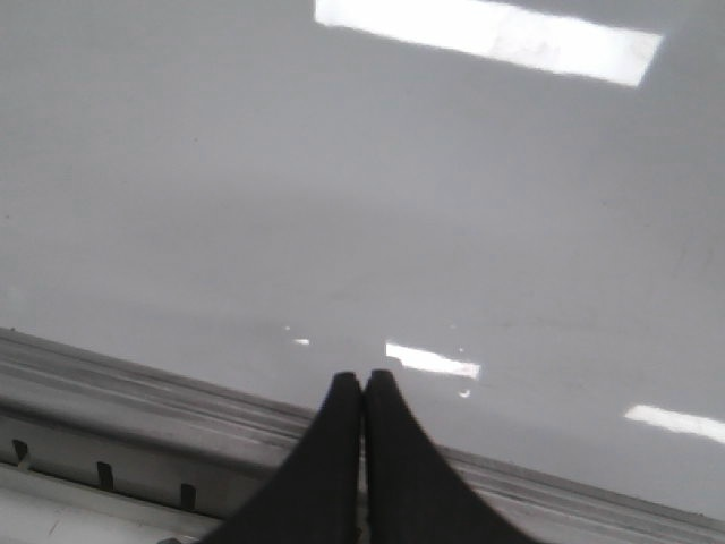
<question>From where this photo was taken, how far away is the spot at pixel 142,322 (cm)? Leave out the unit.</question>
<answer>16.4</answer>
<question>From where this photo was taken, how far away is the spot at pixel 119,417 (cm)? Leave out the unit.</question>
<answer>15.6</answer>
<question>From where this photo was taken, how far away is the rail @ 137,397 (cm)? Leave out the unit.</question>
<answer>16.0</answer>
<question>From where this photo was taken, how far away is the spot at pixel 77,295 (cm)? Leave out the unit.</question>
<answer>16.4</answer>
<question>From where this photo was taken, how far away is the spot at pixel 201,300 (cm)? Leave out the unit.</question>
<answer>16.4</answer>
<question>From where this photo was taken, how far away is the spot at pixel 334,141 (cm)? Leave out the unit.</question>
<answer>16.7</answer>
